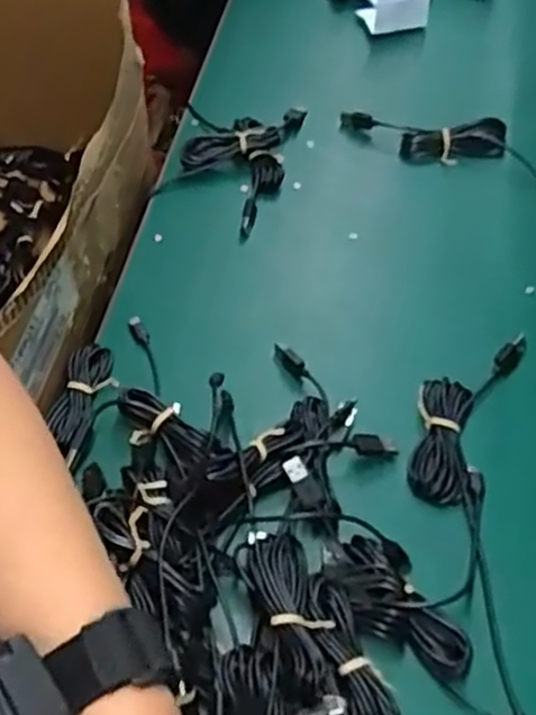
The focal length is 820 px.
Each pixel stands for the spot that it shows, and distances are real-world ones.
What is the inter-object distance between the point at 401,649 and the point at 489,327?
235mm

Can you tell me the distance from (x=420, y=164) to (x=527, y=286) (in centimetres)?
15.8

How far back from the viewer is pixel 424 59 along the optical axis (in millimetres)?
872

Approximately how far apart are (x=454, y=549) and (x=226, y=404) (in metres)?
0.17

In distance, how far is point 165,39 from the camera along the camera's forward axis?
128.3 centimetres

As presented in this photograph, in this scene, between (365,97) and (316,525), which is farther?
(365,97)

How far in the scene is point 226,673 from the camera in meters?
0.48

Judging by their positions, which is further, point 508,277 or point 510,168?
point 510,168

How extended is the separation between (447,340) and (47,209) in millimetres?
380

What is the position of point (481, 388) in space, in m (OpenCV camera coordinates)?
(0.144, 0.018, 0.615)

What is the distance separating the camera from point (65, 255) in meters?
0.54

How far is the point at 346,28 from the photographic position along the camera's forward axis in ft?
2.85

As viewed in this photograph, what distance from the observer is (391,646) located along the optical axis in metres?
0.53

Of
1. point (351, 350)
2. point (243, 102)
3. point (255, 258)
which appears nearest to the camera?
point (351, 350)

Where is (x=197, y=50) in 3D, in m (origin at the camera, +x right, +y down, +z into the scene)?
(-0.112, -0.492, 1.269)

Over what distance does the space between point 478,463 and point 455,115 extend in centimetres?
39.8

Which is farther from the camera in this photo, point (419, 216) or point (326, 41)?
point (326, 41)

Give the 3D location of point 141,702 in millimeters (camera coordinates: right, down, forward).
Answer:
(-42, 108, 270)

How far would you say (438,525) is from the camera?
568mm

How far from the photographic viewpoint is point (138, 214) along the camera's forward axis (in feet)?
2.37

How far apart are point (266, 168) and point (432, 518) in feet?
1.07

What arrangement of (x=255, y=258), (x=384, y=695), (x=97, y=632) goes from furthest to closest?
(x=255, y=258) > (x=384, y=695) > (x=97, y=632)

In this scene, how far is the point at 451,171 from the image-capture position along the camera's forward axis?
29.24 inches
